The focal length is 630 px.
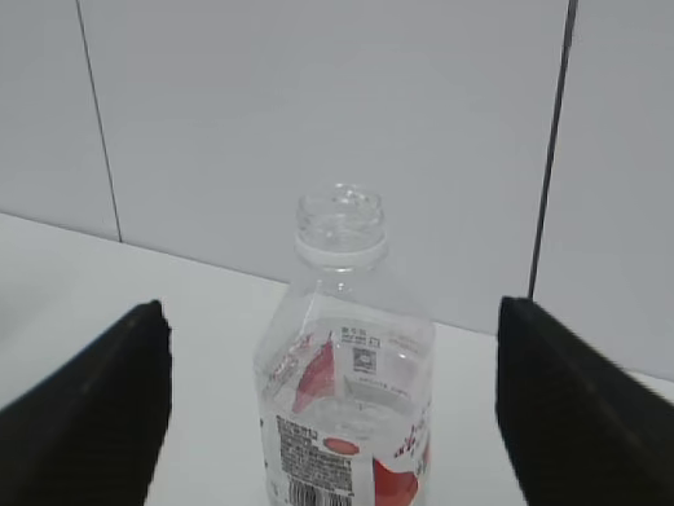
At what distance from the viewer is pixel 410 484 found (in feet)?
0.816

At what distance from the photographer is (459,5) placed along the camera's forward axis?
401 mm

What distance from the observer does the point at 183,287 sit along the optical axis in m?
0.584

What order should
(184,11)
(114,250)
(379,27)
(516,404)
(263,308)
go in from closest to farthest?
(516,404) → (379,27) → (184,11) → (263,308) → (114,250)

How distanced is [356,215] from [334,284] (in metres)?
0.025

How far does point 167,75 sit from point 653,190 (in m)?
0.383

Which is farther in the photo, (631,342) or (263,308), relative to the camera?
(263,308)

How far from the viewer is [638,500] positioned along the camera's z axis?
0.070 metres

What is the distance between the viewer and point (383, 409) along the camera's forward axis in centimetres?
22.7

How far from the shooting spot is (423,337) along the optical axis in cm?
25.4

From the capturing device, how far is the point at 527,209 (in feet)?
1.478

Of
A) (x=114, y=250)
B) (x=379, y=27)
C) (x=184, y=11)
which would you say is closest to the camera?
(x=379, y=27)

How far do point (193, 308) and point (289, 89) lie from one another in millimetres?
208

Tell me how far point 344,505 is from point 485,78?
0.289 metres

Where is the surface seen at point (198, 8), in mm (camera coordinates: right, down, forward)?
(-108, -190, 484)

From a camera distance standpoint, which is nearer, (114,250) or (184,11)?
(184,11)

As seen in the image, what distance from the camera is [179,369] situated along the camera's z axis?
0.490 meters

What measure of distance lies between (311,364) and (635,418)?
154 mm

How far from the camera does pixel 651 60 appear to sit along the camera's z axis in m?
0.371

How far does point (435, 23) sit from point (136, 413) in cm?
36.9

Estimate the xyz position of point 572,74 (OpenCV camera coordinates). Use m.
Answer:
(0.148, -0.112, 0.393)

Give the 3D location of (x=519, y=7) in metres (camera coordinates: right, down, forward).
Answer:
(0.113, -0.152, 0.386)

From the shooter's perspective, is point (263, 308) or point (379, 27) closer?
point (379, 27)
